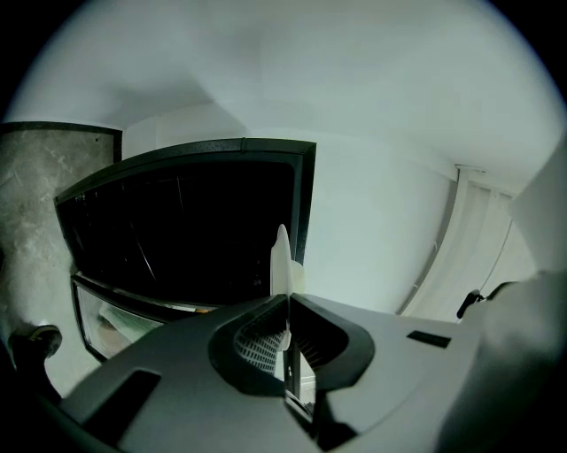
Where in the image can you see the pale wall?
[381, 222]

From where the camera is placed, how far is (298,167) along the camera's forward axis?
0.644 ft

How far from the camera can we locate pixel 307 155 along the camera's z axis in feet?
0.622

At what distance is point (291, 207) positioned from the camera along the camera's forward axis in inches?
8.71

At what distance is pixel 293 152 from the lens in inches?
7.33

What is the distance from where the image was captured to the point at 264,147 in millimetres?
178

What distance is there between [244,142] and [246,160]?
0.028 m

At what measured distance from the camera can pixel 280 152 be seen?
184 millimetres

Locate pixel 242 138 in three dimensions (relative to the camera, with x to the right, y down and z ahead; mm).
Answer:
(-63, -130, 169)

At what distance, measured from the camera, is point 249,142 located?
0.564 feet

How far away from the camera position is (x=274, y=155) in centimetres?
18.5

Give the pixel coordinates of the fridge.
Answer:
(178,231)

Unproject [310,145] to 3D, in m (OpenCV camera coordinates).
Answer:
(0.038, -0.126, 0.184)

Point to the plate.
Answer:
[282, 257]
